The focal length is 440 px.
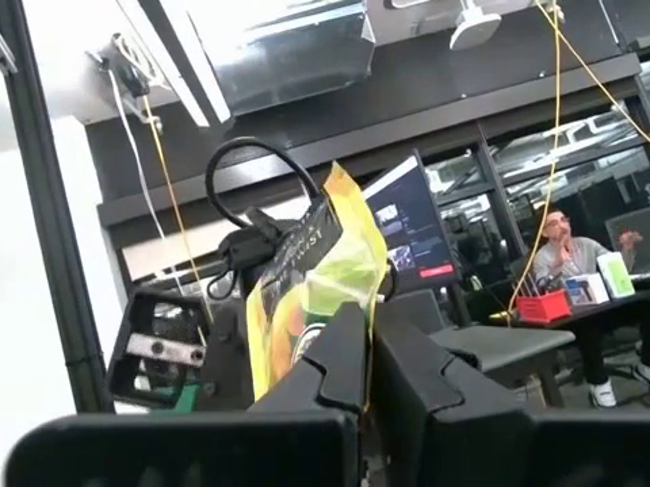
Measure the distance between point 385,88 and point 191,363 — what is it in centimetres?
354.6

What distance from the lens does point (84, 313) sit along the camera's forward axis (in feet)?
1.90

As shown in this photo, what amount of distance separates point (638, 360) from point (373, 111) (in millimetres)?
2509

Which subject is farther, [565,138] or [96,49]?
[565,138]

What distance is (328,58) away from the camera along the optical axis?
2897 millimetres

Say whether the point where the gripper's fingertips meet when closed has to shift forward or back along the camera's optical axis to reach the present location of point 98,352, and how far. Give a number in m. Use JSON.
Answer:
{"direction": "forward", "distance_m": 0.469}

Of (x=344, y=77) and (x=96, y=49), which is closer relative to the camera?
(x=96, y=49)

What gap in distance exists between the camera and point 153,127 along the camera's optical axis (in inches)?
130.99

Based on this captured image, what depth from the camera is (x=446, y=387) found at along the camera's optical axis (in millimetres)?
64

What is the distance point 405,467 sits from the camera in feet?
0.23

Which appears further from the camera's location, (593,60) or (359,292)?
(593,60)

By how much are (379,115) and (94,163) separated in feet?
7.40

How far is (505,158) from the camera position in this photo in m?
3.49

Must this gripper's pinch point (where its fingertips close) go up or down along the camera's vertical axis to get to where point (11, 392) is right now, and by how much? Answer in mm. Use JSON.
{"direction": "down", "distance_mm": 802}

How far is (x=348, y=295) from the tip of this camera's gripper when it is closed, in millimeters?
8

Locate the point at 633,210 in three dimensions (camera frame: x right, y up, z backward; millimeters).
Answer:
(2468, 265, -3453)

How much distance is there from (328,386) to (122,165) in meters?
3.70

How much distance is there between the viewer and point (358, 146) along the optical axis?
3.43 m

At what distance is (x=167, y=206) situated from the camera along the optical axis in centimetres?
334.8

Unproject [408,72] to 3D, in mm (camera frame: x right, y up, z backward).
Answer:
(669, 1375, -3495)

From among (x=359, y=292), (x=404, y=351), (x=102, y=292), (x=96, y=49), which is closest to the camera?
(x=404, y=351)

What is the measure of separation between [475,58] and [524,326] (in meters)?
2.23

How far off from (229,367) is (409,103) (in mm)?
3547

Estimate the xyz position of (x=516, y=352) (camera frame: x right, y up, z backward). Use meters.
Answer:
(0.461, -0.262, -1.044)

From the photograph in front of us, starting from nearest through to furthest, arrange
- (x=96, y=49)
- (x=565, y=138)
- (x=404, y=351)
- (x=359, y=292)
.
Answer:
(x=404, y=351) < (x=359, y=292) < (x=96, y=49) < (x=565, y=138)

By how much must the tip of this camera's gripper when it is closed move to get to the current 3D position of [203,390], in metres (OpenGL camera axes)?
(-0.069, -0.051, -0.099)

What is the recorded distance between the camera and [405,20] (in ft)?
11.09
